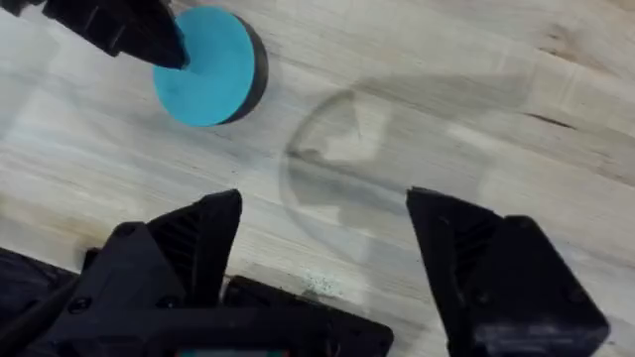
Please report the distance between the lens and the turquoise plate near (207, 65). Answer in mm.
Answer:
around 348 millimeters
I'm trying to figure out if pixel (289, 296) or pixel (141, 34) is closer to the camera. Which?
Answer:
pixel (141, 34)
What distance separates pixel (350, 323) from the camera? Answer in mm.
Answer:
around 417 millimeters
